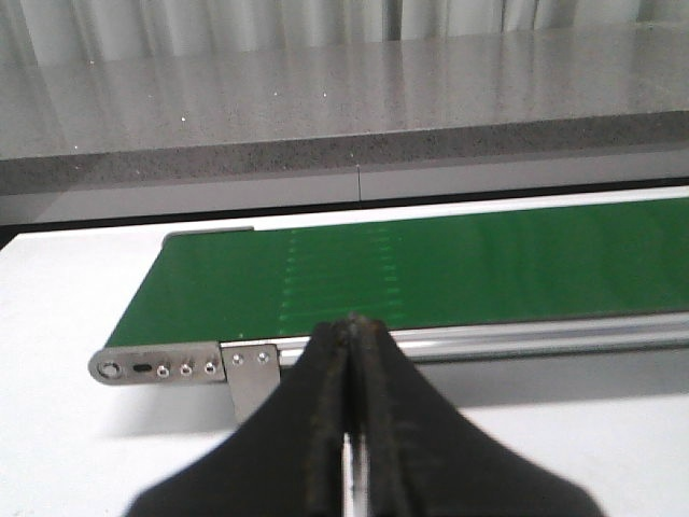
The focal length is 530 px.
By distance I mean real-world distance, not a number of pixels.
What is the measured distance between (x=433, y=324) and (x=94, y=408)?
0.806ft

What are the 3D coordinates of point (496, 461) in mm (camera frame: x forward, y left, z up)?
(67, -19, -29)

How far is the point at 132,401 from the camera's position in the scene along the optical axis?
381mm

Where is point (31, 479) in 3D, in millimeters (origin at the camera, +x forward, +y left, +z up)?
(324, 191, -150)

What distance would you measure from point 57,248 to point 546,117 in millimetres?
578

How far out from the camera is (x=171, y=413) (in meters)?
0.368

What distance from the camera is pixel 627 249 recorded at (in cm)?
39.5

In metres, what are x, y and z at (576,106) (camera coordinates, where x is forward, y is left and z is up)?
(0.651, -0.284, 0.157)

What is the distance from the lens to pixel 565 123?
0.620m

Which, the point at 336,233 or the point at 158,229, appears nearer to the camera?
the point at 336,233

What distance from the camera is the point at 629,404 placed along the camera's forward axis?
1.154 ft

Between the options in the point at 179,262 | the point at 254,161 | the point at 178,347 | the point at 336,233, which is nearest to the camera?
the point at 178,347

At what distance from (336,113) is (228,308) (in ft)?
1.273

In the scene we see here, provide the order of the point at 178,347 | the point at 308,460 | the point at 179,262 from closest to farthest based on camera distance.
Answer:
1. the point at 308,460
2. the point at 178,347
3. the point at 179,262

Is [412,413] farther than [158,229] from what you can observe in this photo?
No

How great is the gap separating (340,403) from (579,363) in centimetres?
35.1

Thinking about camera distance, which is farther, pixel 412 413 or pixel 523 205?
pixel 523 205

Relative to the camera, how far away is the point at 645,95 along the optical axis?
67.3 cm

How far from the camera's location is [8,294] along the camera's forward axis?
0.516 metres

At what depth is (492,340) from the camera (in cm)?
33.2

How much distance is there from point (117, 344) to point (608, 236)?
365 millimetres

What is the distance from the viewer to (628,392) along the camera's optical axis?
361 millimetres

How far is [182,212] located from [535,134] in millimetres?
433
